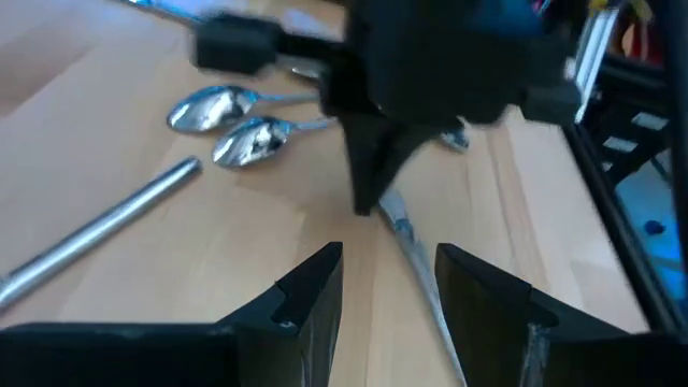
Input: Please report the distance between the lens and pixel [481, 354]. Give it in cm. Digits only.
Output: 7.2
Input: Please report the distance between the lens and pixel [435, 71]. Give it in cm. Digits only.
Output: 10.8
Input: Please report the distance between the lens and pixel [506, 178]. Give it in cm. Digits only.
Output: 28.4
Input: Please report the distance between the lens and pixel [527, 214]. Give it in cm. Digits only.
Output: 26.4
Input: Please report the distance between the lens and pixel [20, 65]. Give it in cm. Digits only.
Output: 23.4
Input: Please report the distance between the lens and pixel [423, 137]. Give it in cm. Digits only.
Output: 17.7
